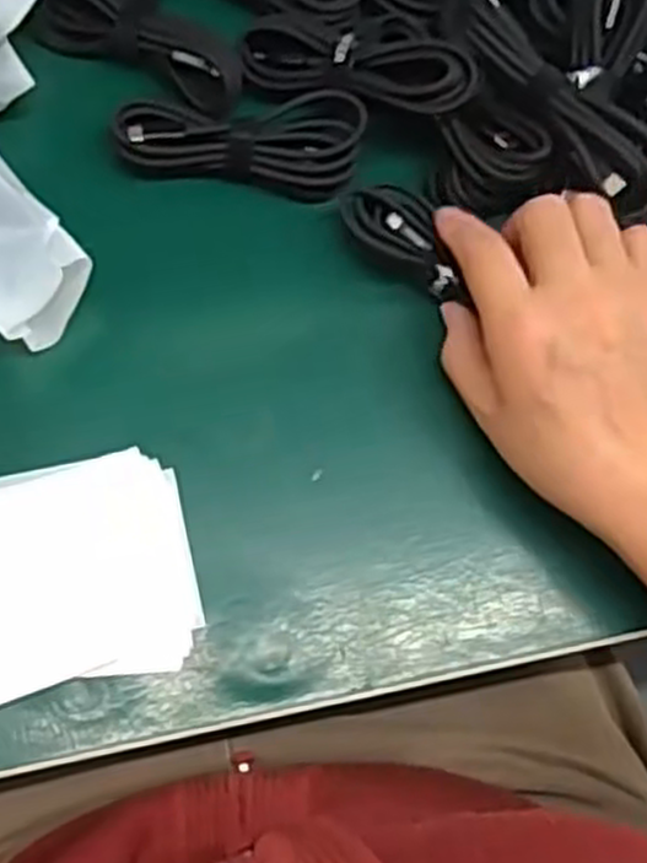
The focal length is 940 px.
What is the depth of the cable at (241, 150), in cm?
42.9
